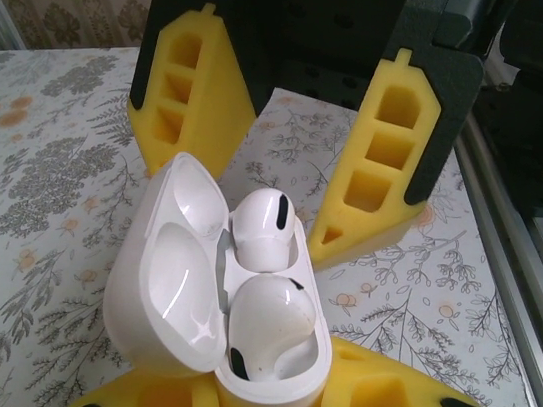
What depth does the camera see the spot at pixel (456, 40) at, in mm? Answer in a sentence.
The depth is 99 mm.

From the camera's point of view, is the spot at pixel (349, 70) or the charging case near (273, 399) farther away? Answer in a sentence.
My answer is the spot at pixel (349, 70).

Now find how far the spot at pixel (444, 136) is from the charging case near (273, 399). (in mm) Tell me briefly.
Around 76 mm, point to point.

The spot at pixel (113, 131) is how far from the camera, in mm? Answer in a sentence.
It's 458 mm away.

